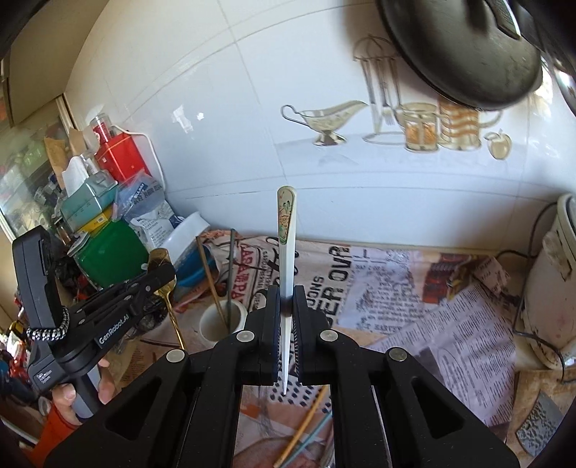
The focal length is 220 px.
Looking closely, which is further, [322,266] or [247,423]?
[322,266]

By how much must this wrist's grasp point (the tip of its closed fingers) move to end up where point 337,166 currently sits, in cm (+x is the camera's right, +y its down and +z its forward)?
(8.9, -15.4, 21.3)

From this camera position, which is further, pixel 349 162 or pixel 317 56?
pixel 349 162

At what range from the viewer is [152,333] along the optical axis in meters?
0.455

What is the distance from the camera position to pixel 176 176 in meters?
0.520

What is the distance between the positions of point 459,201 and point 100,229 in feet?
2.598

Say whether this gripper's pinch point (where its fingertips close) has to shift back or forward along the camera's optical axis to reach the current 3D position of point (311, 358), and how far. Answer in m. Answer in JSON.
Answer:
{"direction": "back", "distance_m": 0.062}

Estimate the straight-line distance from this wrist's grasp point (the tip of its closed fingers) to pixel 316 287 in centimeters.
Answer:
32.1

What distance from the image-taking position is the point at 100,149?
0.432m

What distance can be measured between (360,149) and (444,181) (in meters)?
0.146

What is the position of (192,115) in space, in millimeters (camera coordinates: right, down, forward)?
(-179, -246, 372)

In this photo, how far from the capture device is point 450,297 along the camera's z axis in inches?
12.20

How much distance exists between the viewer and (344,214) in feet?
1.325

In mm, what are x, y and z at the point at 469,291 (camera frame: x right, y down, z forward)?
(353, 101, 297)

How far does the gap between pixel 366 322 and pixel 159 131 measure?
602mm

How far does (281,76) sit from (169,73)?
0.799 feet

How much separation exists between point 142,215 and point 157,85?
300 mm

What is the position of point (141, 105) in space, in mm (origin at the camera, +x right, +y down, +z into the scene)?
(-341, -322, 389)

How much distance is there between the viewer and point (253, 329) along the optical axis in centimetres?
8.5

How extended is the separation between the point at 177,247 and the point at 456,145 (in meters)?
0.544

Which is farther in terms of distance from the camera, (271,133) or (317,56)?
(271,133)

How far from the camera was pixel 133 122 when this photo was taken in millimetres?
437

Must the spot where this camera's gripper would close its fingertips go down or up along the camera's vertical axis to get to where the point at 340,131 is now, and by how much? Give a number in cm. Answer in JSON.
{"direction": "up", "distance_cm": 19.7}

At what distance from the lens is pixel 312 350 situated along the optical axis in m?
0.071

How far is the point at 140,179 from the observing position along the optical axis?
475 millimetres

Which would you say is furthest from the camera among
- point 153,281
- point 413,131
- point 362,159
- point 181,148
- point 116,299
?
point 181,148

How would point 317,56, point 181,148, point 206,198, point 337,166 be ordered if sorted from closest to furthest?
1. point 317,56
2. point 337,166
3. point 181,148
4. point 206,198
